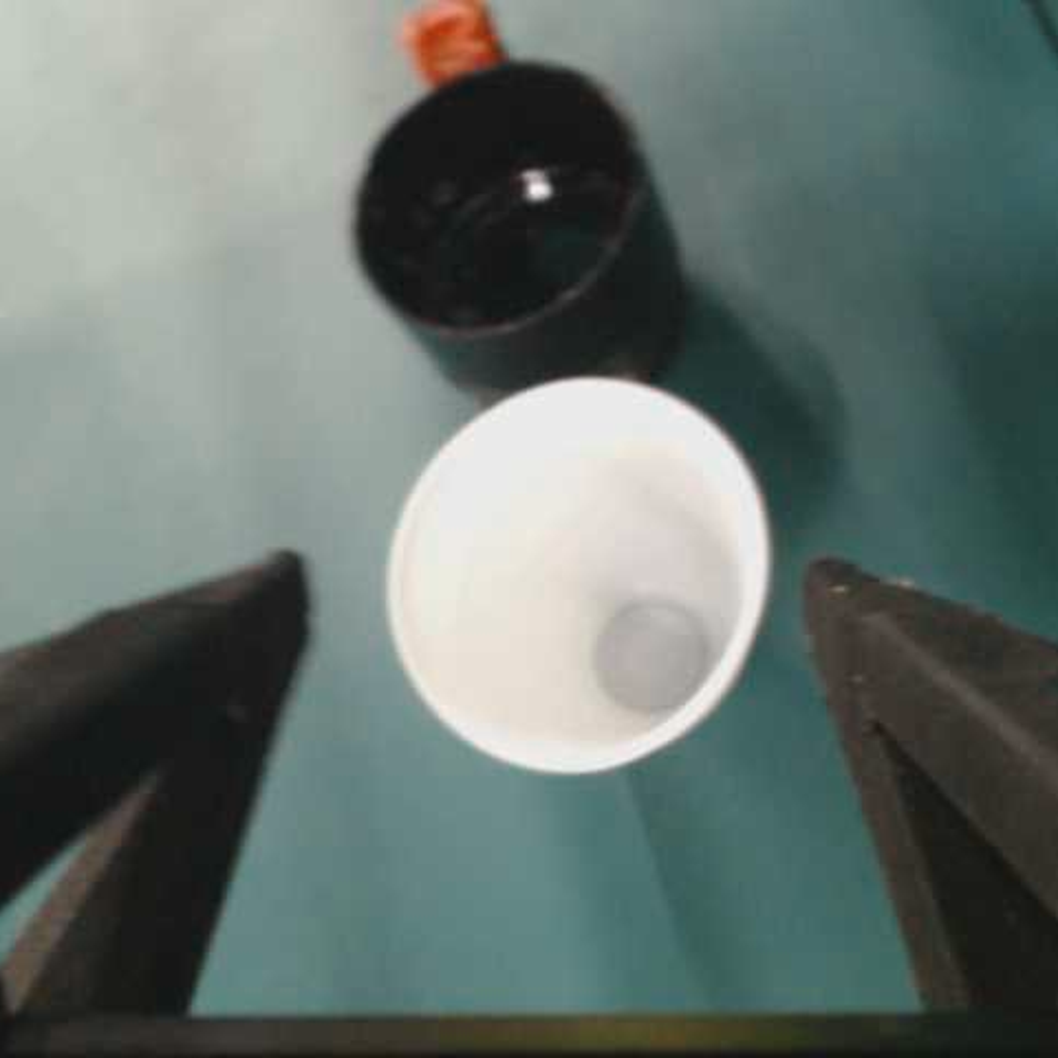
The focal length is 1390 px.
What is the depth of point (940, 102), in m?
0.367
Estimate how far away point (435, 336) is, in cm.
31.8
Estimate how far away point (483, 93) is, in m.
0.334
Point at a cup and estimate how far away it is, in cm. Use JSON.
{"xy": [583, 549], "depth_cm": 33.8}
